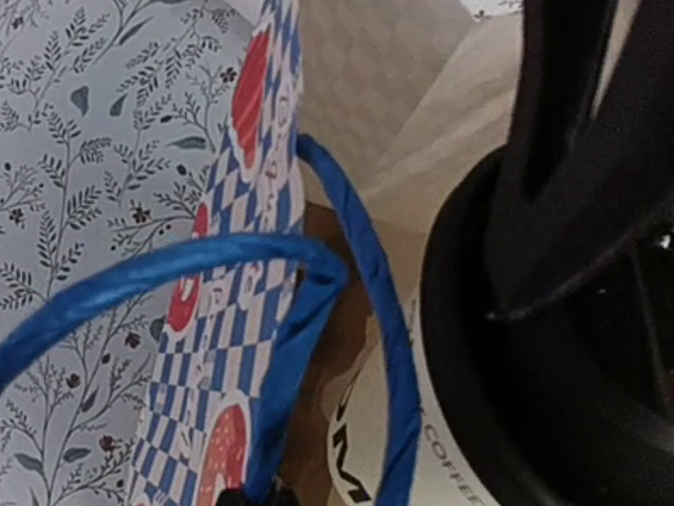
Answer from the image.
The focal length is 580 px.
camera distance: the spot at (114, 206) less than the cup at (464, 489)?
No
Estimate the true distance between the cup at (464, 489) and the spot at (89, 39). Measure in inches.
About 20.3 in.
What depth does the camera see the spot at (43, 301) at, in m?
The spot at (43, 301) sits about 0.403 m away.
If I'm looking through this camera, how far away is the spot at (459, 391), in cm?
8.7 cm from the camera.
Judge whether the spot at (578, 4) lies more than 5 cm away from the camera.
Yes
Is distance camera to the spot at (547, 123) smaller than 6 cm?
No
